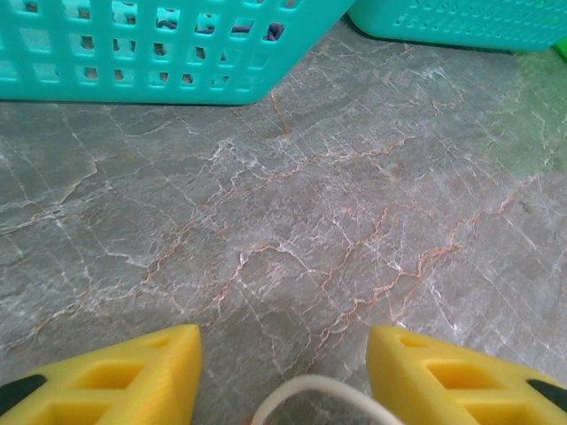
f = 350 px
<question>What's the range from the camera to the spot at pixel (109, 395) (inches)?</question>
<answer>2.4 in</answer>
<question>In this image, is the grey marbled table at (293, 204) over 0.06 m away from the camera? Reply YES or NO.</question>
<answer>YES</answer>
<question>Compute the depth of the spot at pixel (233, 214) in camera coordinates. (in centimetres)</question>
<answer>12.5 cm</answer>
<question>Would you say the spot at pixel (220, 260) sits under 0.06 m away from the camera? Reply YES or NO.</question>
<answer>NO</answer>
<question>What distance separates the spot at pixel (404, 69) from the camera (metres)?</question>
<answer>0.215 m</answer>
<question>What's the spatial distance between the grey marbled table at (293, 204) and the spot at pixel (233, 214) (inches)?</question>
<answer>1.0 in</answer>
